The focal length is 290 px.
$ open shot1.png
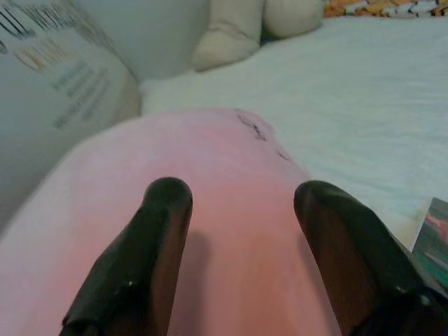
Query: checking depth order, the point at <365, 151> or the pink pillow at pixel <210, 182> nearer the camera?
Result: the pink pillow at pixel <210, 182>
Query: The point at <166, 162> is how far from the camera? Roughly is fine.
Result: 18 cm
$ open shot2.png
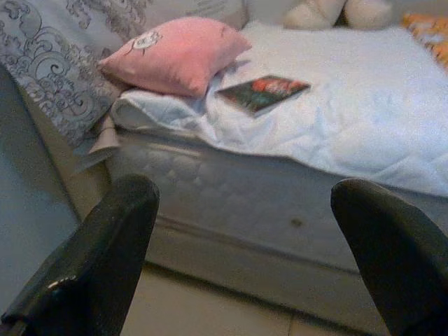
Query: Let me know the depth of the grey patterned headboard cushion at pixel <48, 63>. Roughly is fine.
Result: 60 cm
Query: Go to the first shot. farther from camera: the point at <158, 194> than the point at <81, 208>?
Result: no
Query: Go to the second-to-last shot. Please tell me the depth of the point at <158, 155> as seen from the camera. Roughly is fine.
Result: 19 cm
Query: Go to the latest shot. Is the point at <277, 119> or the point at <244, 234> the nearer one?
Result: the point at <277, 119>
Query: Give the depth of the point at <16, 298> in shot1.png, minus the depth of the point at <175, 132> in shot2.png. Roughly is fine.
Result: -54 cm
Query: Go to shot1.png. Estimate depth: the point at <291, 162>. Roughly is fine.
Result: 20 cm
